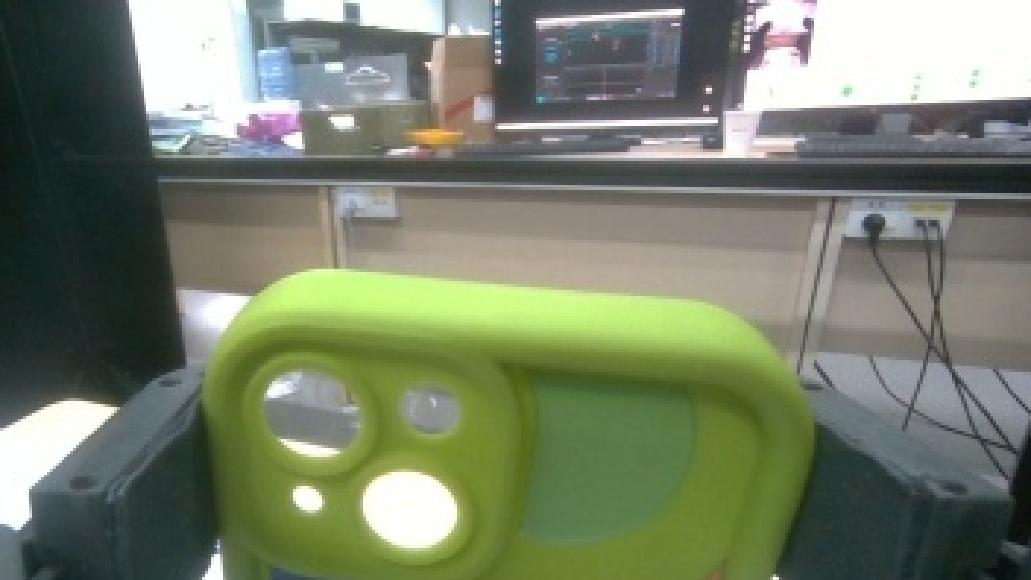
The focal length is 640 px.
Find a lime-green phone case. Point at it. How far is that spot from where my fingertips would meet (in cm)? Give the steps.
Where the fingertips would meet: at (472, 389), depth ≈ 11.2 cm
Lime-green phone case: at (511, 455), depth ≈ 8.0 cm
Forward = object depth - fingertip depth = 8.0 - 11.2 = -3.2 cm
Right of the fingertips ≈ 0.2 cm
Down from the fingertips ≈ 0.6 cm
Straight-line distance = √(forward² + right² + down²) = √((-3.2)² + 0.2² + 0.6²) = 3.3 cm
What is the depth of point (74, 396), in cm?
153.0
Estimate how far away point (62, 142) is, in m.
1.357
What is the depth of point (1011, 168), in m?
0.864
